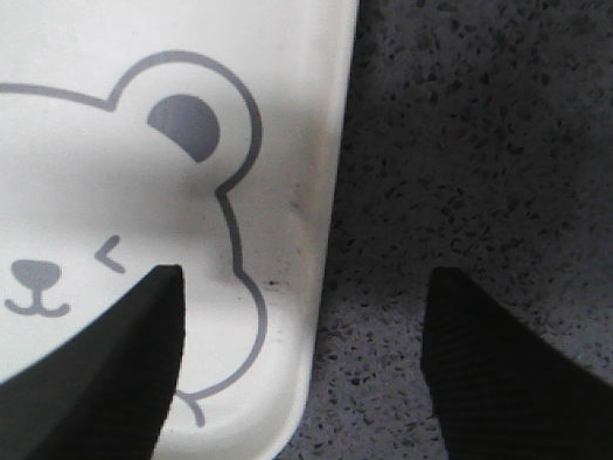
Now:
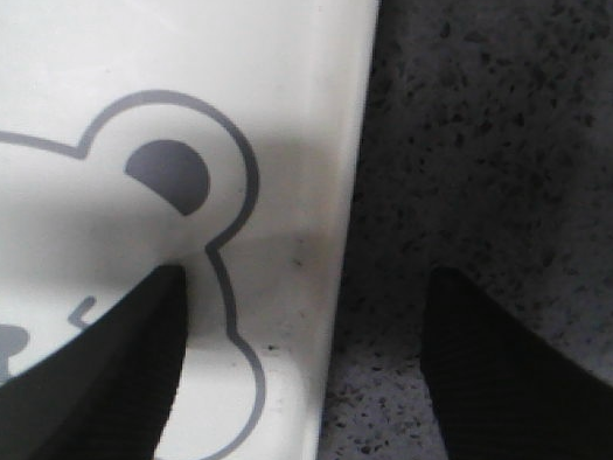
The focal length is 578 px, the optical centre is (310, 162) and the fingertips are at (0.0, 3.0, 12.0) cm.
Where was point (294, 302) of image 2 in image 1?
[292, 242]
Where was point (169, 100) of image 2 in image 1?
[187, 60]
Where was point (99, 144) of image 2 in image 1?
[126, 98]
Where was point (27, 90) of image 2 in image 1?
[66, 50]
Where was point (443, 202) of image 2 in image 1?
[420, 153]
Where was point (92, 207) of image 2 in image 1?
[118, 155]
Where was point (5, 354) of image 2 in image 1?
[39, 288]
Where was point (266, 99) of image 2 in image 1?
[268, 59]
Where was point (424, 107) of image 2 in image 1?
[403, 68]
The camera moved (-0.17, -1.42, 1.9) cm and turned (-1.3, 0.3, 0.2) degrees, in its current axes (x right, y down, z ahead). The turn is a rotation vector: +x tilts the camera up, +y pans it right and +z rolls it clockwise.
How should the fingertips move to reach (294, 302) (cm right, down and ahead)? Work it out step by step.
In image 1: (292, 242)
Lens distortion: small
Without the rotation = (292, 242) rotated by (1.3, -0.3, -0.2) degrees = (289, 229)
Parallax in y = 229 - 302 = -73 px
Pixels from centre = 229 - 162 = 67 px
Depth = (focal length * move down - pixels from centre * move ahead) / parallax = (578 * (-1.42) - 67 * 1.9) / (-73) = (-820.76 - 127.3) / (-73) = -948.06 / (-73) = 13.0 cm
Right of the camera = (x - centre x) * depth / focal length = (294 - 310) * 13.0 / 578 = -0.4 cm
Down from the camera = (y - centre y) * depth / focal length = (302 - 162) * 13.0 / 578 = 3.1 cm
Offset = (right, down, depth) - fingertips = (-0.4, 3.1, 13.0) - (0.0, 3.0, 12.0) = (-0.4, 0.1, 1.0) cm
Is that point where the fingertips would close? maybe
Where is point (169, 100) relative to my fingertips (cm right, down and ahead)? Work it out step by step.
In image 1: (187, 60)
Lens distortion: small
Without the rotation = (187, 60) rotated by (1.3, -0.3, -0.2) degrees = (183, 47)
Parallax in y = 47 - 100 = -53 px
Pixels from centre = 47 - 162 = -115 px
Depth = (focal length * move down - pixels from centre * move ahead) / parallax = (578 * (-1.42) - (-115) * 1.9) / (-53) = (-820.76 - (-218.5)) / (-53) = -602.26 / (-53) = 11.4 cm
Right of the camera = (x - centre x) * depth / focal length = (169 - 310) * 11.4 / 578 = -2.8 cm
Down from the camera = (y - centre y) * depth / focal length = (100 - 162) * 11.4 / 578 = -1.2 cm
Offset = (right, down, depth) - fingertips = (-2.8, -1.2, 11.4) - (0.0, 3.0, 12.0) = (-2.8, -4.2, -0.6) cm
Is that point where the fingertips would close? no
